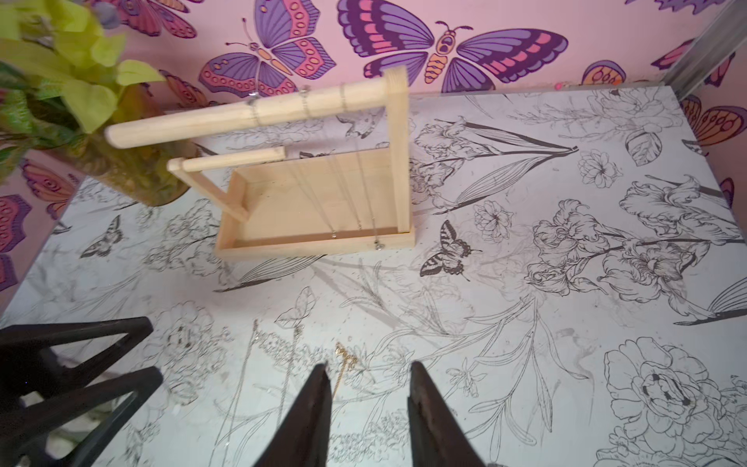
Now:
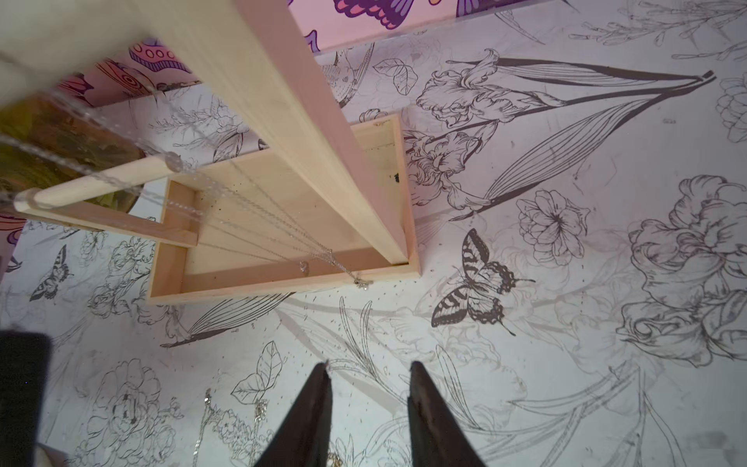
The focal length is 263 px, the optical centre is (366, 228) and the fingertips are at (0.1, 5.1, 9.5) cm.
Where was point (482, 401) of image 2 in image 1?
[449, 319]
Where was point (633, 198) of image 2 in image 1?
[536, 208]
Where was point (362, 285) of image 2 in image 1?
[378, 247]
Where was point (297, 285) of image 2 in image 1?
[336, 243]
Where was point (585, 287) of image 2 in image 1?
[509, 255]
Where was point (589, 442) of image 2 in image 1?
[508, 337]
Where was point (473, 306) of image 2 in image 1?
[445, 264]
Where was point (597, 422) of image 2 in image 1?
[512, 326]
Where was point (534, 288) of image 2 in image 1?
[481, 254]
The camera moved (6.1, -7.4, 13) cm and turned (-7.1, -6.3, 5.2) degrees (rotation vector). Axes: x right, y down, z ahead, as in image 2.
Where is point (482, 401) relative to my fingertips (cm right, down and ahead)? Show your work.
Match in image 1: (449, 319)
Lens distortion: small
Corrected for the turn = (449, 319) rotated by (7.1, 6.3, -5.2) degrees = (485, 278)
Disparity in y = 278 − 401 = -123 px
Pixels from centre = 278 − 228 = 50 px
Depth = (focal length × move down − pixels from centre × move ahead) / disparity = (263 × (-7.4) − 50 × 13) / (-123) = (-1946.2 − 650) / (-123) = -2596.2 / (-123) = 21.1 cm
Right of the camera ≈ 9.3 cm
Down from the camera ≈ 13.0 cm
Offset = (right, down, depth) − fingertips = (9.3, 13.0, 21.1) − (0.1, 5.1, 9.5) = (9.2, 7.9, 11.6) cm
Between the fingers? no
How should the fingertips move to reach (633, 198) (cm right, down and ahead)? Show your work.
Match in image 1: (536, 208)
Lens distortion: small
Corrected for the turn = (536, 208) rotated by (7.1, 6.3, -5.2) degrees = (580, 153)
Disparity in x = 580 − 633 = -53 px
Pixels from centre = 580 − 366 = 214 px
Depth = (focal length × move right − pixels from centre × move ahead) / disparity = (263 × 6.1 − 214 × 13) / (-53) = (1604.3 − 2782) / (-53) = -1177.7 / (-53) = 22.2 cm
Right of the camera ≈ 22.7 cm
Down from the camera ≈ -2.4 cm
Offset = (right, down, depth) − fingertips = (22.7, -2.4, 22.2) − (0.1, 5.1, 9.5) = (22.6, -7.5, 12.7) cm
Between the fingers? no
